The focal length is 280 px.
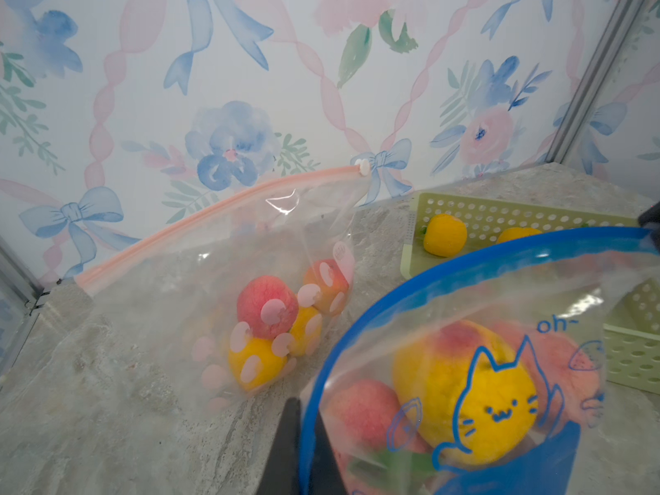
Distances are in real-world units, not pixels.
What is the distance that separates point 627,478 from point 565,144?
0.712 meters

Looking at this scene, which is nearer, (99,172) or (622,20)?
(99,172)

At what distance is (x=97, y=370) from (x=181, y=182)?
28.6cm

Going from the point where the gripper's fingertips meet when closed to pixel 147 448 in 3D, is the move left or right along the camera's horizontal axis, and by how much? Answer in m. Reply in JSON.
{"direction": "left", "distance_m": 0.172}

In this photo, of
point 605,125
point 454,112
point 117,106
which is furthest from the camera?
point 605,125

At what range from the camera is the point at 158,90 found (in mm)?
380

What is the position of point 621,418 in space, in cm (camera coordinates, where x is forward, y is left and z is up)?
(29.9, -28.1, -15.6)

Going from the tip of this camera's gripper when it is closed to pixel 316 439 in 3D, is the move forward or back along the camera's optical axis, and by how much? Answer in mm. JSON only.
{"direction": "back", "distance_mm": 21}

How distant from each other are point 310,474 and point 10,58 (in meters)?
0.529

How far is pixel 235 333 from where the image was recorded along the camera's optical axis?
0.777 feet

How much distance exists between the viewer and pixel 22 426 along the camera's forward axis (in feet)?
0.868

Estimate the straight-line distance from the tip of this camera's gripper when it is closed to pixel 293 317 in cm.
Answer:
17.3

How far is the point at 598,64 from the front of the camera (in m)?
0.655

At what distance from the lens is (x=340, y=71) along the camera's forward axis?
0.469m

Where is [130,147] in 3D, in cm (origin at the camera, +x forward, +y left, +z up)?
(39.9, 30.9, 14.5)

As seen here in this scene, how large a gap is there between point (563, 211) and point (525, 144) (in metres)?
0.368

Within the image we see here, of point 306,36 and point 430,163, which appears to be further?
point 430,163

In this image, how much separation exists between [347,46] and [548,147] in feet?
1.958

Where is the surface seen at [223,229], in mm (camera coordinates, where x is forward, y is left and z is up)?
(194, 78, 12)

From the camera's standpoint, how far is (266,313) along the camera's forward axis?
0.251 m

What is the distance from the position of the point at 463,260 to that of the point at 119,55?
47.2 cm

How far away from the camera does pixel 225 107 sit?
0.425m

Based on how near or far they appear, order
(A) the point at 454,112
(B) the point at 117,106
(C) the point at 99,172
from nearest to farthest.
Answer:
1. (B) the point at 117,106
2. (C) the point at 99,172
3. (A) the point at 454,112

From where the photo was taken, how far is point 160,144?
413 millimetres

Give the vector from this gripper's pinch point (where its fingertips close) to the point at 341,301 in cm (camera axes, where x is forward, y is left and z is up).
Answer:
(22.5, -2.1, -0.6)

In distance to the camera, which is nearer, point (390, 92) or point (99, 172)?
point (99, 172)

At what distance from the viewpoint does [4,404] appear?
28.0 centimetres
